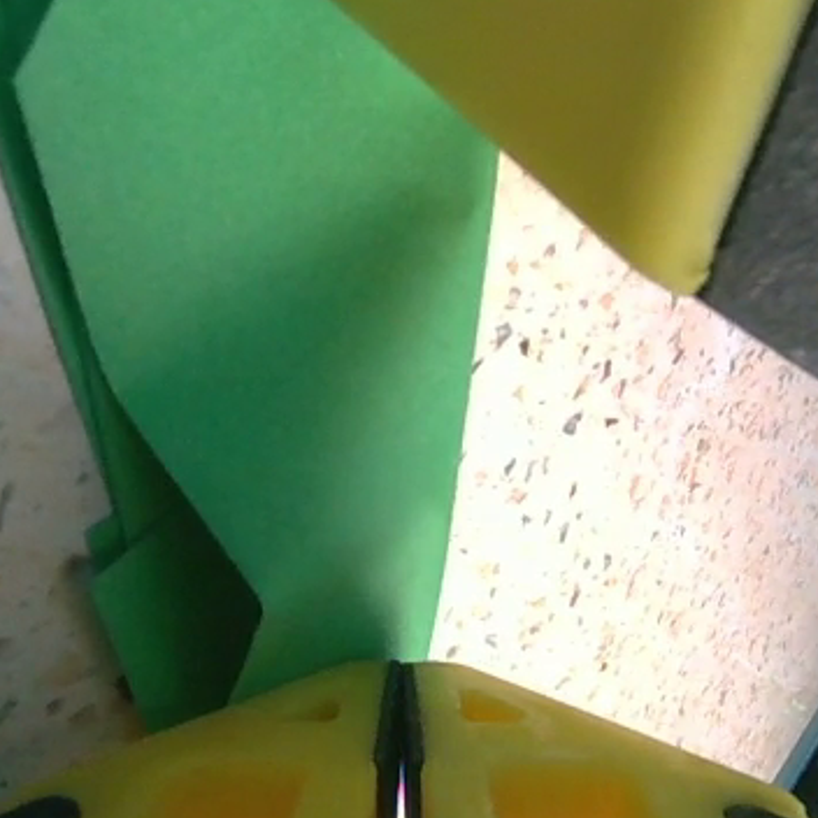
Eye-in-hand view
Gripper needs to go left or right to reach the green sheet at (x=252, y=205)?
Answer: left
